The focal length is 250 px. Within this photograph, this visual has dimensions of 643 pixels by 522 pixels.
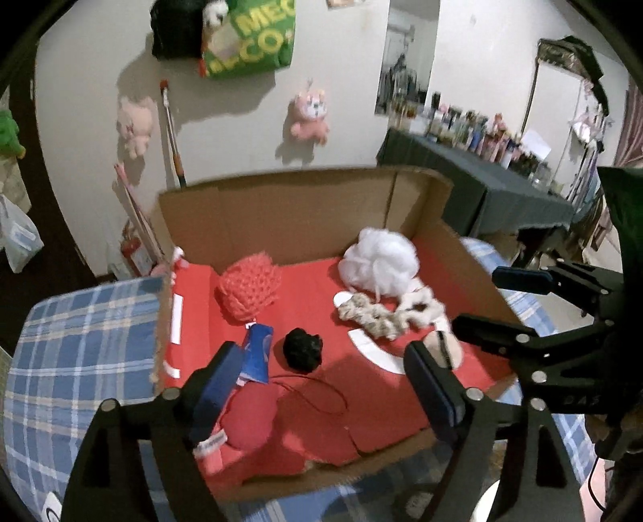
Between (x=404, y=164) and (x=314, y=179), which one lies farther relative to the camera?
(x=404, y=164)

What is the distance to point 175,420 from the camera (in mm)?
61

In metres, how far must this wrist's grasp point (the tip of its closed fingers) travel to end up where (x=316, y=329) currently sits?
0.143

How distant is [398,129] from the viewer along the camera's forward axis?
3.353 ft

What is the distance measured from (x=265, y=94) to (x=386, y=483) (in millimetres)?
1205

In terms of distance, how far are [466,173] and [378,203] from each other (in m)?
0.633

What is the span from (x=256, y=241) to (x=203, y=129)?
36.14 inches

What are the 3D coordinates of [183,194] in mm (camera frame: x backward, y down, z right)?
(-218, -88, -145)

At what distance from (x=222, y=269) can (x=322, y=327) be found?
0.148 m

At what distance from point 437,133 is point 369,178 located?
1.028m

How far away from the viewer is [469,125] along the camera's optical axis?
0.987 metres

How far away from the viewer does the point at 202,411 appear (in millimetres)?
70

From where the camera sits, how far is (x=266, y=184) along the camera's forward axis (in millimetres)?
246

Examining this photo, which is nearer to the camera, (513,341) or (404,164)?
(513,341)

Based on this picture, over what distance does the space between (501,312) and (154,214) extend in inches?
15.71

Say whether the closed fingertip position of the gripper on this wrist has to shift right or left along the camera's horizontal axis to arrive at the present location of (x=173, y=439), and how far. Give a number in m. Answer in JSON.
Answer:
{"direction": "left", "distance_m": 0.044}

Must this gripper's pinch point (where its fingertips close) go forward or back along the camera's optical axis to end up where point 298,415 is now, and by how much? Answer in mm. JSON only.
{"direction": "forward", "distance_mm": 73}

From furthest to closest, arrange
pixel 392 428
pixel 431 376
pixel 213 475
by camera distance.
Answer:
pixel 392 428 > pixel 213 475 > pixel 431 376

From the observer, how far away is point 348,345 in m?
0.261

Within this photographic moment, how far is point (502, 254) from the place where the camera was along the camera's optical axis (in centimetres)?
121.0

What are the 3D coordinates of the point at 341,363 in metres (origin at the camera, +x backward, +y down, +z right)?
(-0.245, 0.089, 0.020)

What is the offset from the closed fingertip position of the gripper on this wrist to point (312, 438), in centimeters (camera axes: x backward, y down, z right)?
(-5.7, 10.9, -0.9)

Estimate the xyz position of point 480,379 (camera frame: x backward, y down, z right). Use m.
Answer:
(-0.232, 0.120, 0.189)

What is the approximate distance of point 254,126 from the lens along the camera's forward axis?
90.9cm

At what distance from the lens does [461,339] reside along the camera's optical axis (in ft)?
0.425

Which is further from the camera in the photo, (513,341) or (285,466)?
(285,466)

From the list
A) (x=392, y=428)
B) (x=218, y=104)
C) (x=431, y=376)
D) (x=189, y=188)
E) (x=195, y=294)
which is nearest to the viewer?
(x=431, y=376)
